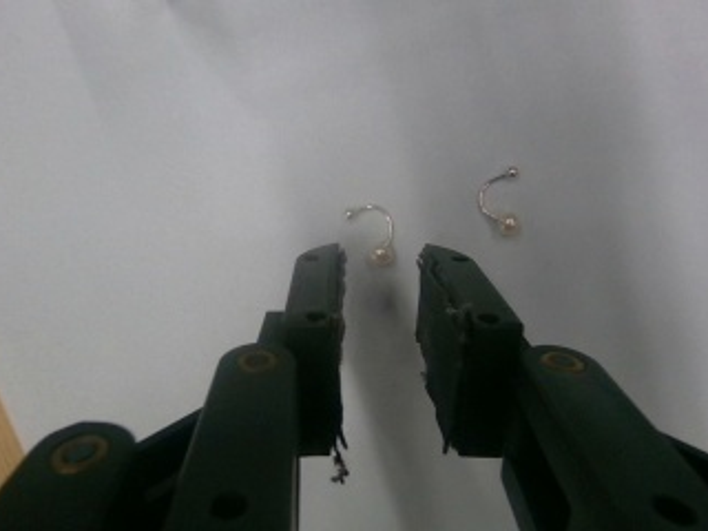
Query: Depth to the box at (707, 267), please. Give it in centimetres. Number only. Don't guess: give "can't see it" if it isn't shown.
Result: can't see it
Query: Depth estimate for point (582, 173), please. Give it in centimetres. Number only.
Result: 12.2
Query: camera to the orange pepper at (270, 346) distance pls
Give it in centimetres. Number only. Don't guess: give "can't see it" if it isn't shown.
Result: can't see it
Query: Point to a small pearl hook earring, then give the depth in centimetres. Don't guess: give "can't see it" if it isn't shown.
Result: (372, 211), 12.1 cm
